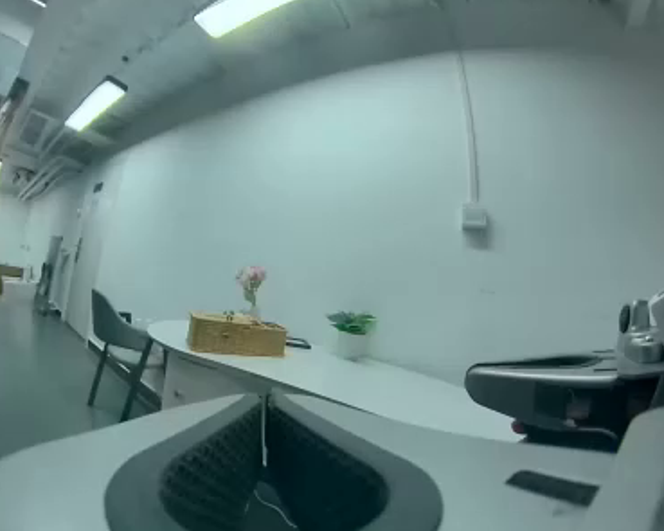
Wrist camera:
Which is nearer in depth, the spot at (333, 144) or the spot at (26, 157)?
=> The spot at (333, 144).
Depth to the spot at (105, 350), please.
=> 1.3 m.
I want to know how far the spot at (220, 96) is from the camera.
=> 1.8 m.
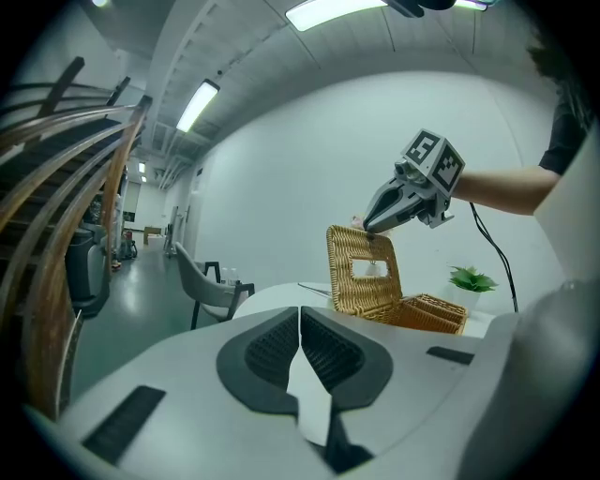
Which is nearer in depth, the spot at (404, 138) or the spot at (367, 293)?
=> The spot at (367, 293).
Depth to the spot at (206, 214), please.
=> 1.7 m.
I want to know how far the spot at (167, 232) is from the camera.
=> 2.5 m.
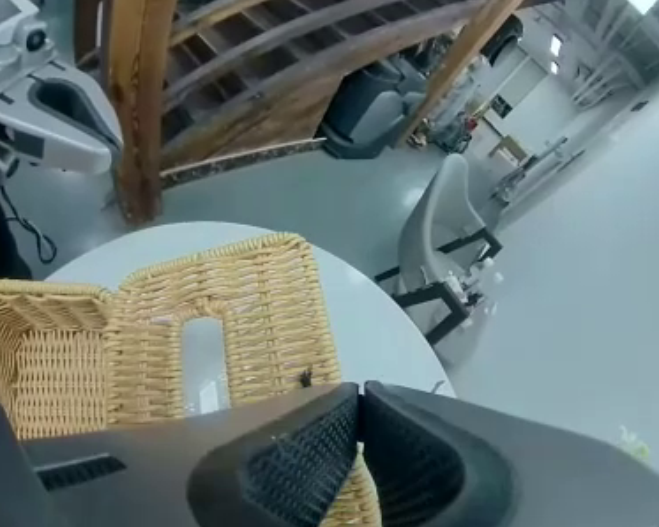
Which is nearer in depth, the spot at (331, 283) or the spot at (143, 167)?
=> The spot at (331, 283).
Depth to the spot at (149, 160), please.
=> 0.8 m.
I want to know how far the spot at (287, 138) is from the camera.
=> 1.5 m.
